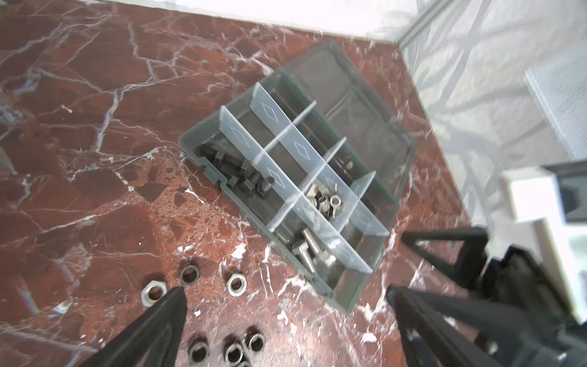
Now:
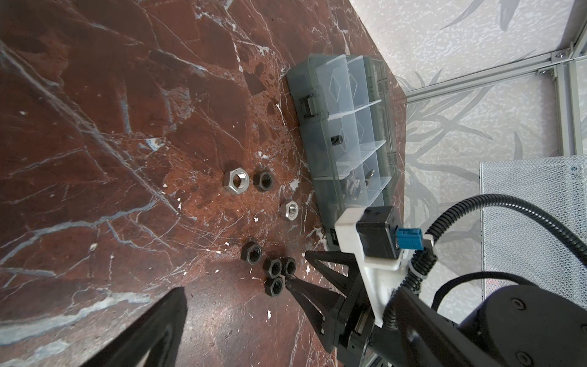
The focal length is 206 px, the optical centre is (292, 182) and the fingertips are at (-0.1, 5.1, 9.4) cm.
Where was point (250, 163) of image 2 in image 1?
[171, 265]
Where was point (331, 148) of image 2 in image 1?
[255, 200]
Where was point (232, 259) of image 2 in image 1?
[180, 364]
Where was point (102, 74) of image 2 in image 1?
[1, 283]
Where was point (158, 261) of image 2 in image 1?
out of view
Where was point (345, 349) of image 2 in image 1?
out of view
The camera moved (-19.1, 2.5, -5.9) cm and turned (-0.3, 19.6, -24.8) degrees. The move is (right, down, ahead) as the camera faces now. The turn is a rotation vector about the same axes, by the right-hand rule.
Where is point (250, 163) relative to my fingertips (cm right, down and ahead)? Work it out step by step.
Match in image 1: (171, 265)
Lens distortion: small
Without the rotation = (171, 265) rotated by (0.3, -19.6, 24.8) degrees = (10, 196)
Disparity in x = 10 - 250 = -240 px
Pixels from centre = 10 - 292 = -282 px
Depth = (focal length × move right - pixels from centre × move ahead) / disparity = (206 × (-19.1) - (-282) × (-5.9)) / (-240) = (-3934.6 - 1663.8) / (-240) = -5598.4 / (-240) = 23.3 cm
Right of the camera ≈ -4.7 cm
Down from the camera ≈ -2.0 cm
Offset = (right, down, depth) - fingertips = (-4.7, -2.0, 23.3) - (-0.1, 5.1, 9.4) = (-4.6, -7.1, 13.9) cm
If I closed now, would that point be between the fingertips? no
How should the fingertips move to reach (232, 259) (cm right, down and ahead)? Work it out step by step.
Match in image 1: (180, 364)
Lens distortion: small
Without the rotation = (180, 364) rotated by (0.3, -19.6, 24.8) degrees = (-44, 329)
Disparity in x = -44 - 232 = -276 px
Pixels from centre = -44 - 292 = -336 px
Depth = (focal length × move right - pixels from centre × move ahead) / disparity = (206 × (-19.1) - (-336) × (-5.9)) / (-276) = (-3934.6 - 1982.4) / (-276) = -5917 / (-276) = 21.4 cm
Right of the camera ≈ -6.3 cm
Down from the camera ≈ 7.5 cm
Offset = (right, down, depth) - fingertips = (-6.3, 7.5, 21.4) - (-0.1, 5.1, 9.4) = (-6.2, 2.4, 12.0) cm
If I closed now, would that point be between the fingertips? no
